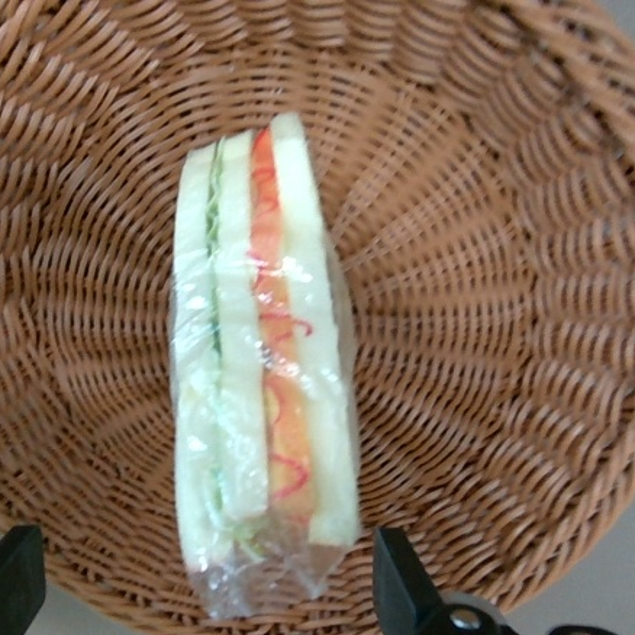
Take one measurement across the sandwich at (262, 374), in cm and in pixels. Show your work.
Actual span ~ 15.3 cm
Endpoints: (251, 131), (273, 609)
Span in the image = sqrt((273 - 251)**2 + (609 - 131)**2) = 479 px
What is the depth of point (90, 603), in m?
0.250
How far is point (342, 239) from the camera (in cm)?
23.5
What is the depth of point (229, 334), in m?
0.160
